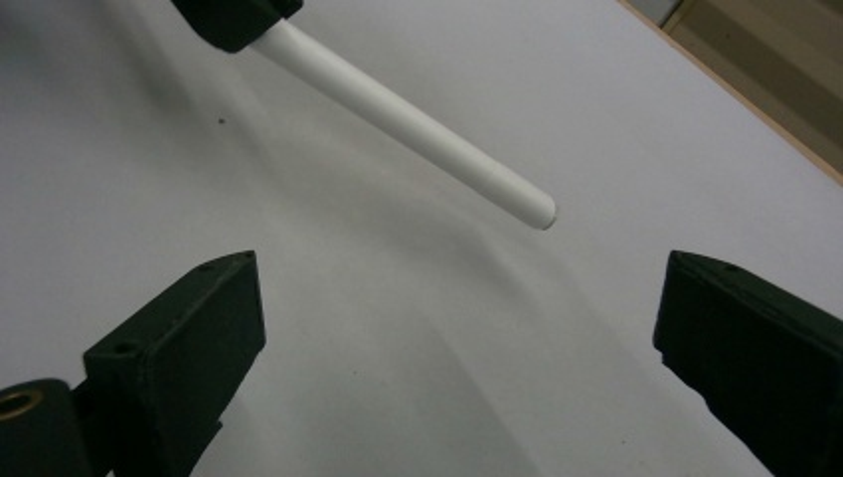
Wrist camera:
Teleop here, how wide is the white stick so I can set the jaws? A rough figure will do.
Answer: From the image, the width of the white stick is estimated at 1 cm.
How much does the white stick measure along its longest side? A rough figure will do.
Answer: End to end, the white stick spans about 11 cm.
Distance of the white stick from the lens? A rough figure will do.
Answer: By my estimate, the white stick is 13 cm from the camera.
